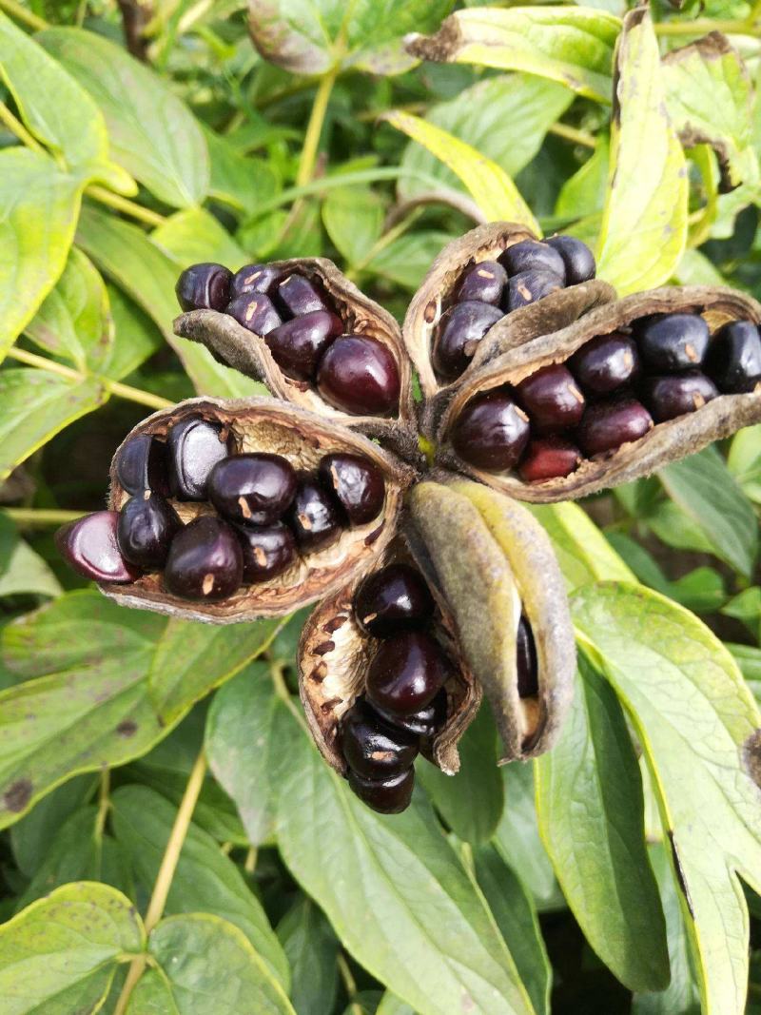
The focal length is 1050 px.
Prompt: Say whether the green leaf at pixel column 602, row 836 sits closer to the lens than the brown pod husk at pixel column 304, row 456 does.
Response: no

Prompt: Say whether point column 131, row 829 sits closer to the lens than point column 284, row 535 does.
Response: no

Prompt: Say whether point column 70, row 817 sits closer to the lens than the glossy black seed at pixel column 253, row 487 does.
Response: no

